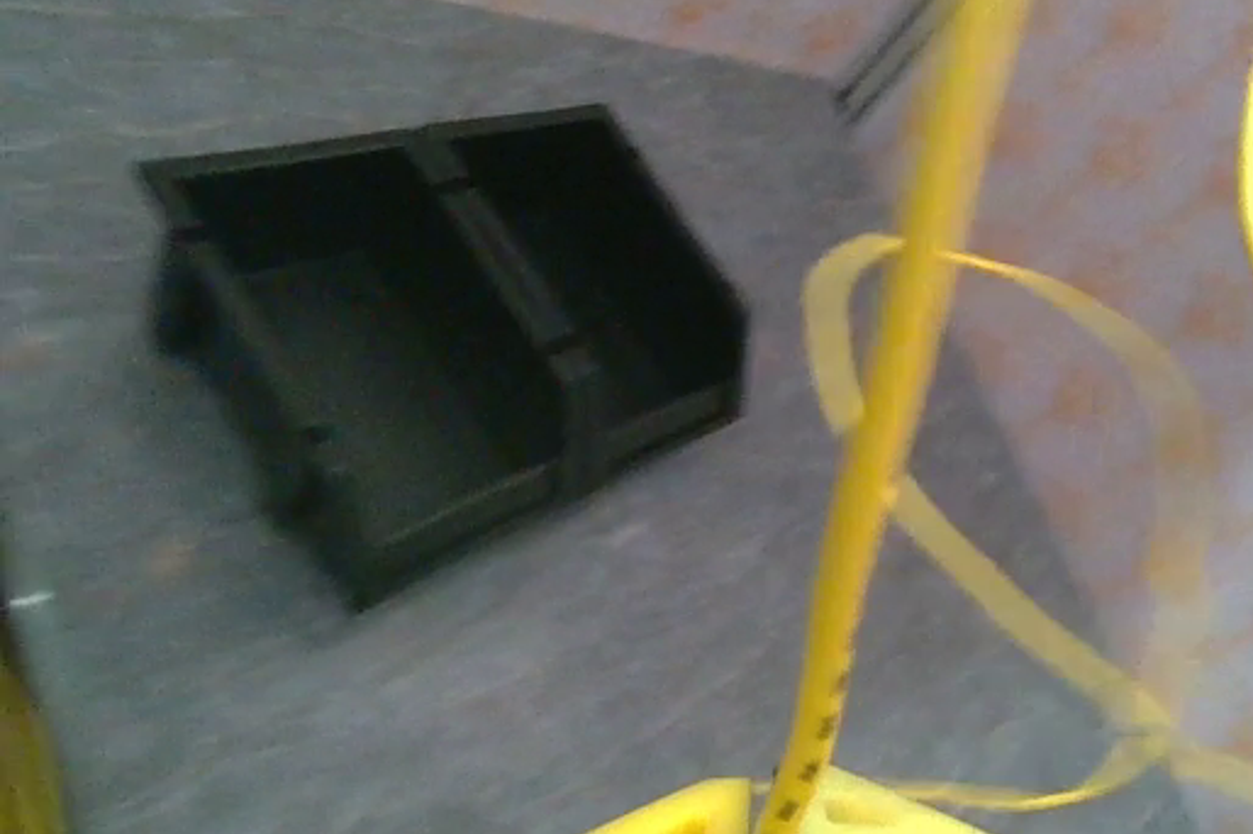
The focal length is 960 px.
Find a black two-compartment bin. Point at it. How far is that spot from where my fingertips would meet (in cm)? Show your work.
Where the fingertips would meet: pixel (780, 820), depth ≈ 9.4 cm
Black two-compartment bin: pixel (447, 323), depth ≈ 45.8 cm
Ahead = object depth - fingertip depth = 45.8 - 9.4 = 36.4 cm
Right of the fingertips ≈ -15.5 cm
Down from the fingertips ≈ -10.3 cm
Straight-line distance = √(ahead² + right² + down²) = √(36.4² + (-15.5)² + (-10.3)²) = 40.9 cm
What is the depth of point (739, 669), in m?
0.499
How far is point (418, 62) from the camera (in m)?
0.564
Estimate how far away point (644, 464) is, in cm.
49.9
